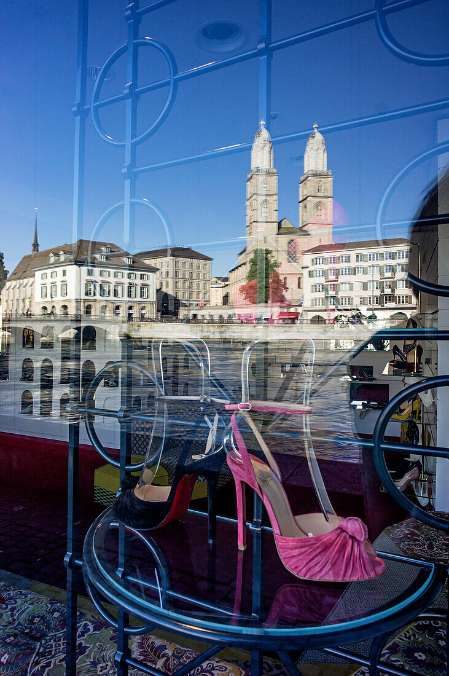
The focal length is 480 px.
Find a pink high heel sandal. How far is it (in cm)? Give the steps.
Location: (303, 531)
Endpoints: (226, 405), (349, 580)
Apparent size = sqrt((349 - 226)^2 + (580 - 405)^2) = 214 px
Real size ≈ 22.9 cm
Depth = focal length * real size / apparent size = 480 * 22.9 / 214 = 51.4 cm
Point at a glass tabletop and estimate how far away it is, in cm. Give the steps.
Location: (245, 586)
Endpoints: (83, 565), (423, 608)
Apparent size = sqrt((423 - 83)^2 + (608 - 565)^2) = 343 px
Real size ≈ 34.5 cm
Depth = focal length * real size / apparent size = 480 * 34.5 / 343 = 48.3 cm
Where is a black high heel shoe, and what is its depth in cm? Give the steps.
Location: (177, 495)
Endpoints: (121, 522), (222, 447)
Apparent size = sqrt((222 - 121)^2 + (522 - 447)^2) = 126 px
Real size ≈ 15.5 cm
Depth = focal length * real size / apparent size = 480 * 15.5 / 126 = 59.0 cm
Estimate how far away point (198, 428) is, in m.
0.677
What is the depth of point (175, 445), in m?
0.628
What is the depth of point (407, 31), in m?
0.759
